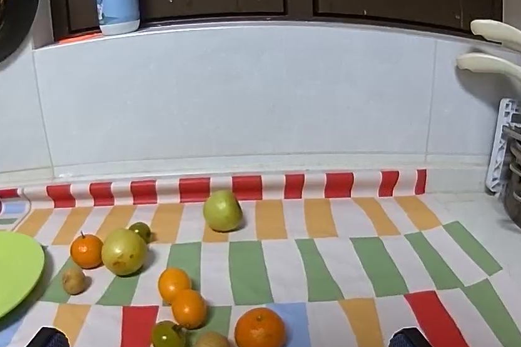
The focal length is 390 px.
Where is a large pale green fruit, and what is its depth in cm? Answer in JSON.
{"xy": [124, 252], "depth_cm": 38.6}
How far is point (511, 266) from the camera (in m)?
0.382
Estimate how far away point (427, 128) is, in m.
0.528
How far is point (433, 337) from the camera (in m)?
0.299
